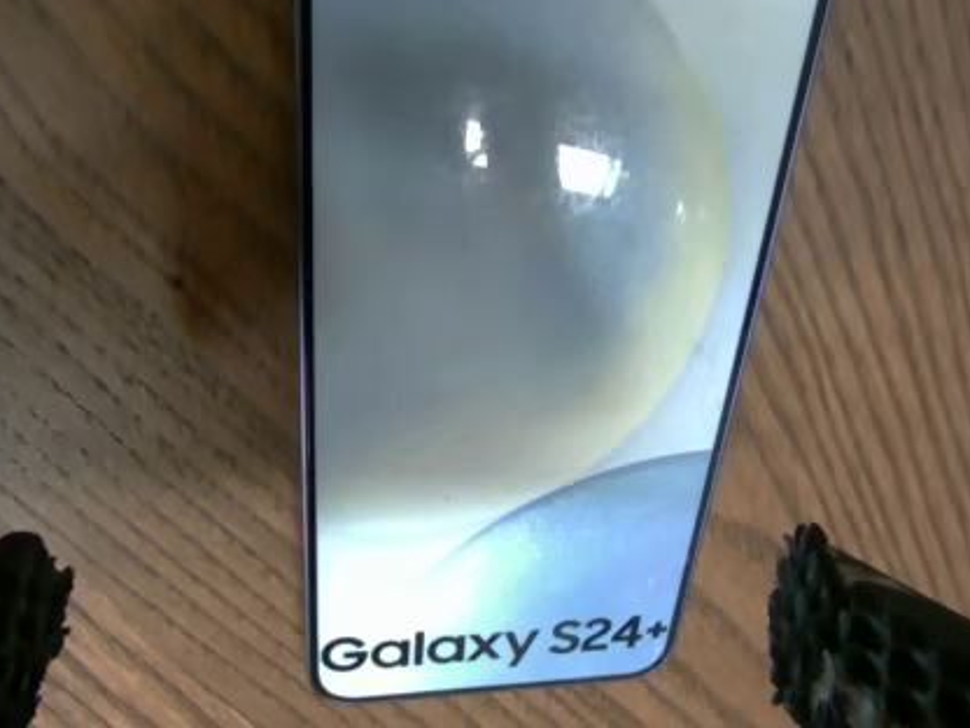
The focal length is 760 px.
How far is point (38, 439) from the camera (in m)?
0.126
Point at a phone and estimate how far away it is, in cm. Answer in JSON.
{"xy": [560, 31], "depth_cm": 10.5}
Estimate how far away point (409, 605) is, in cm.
14.1
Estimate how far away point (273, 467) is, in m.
0.135
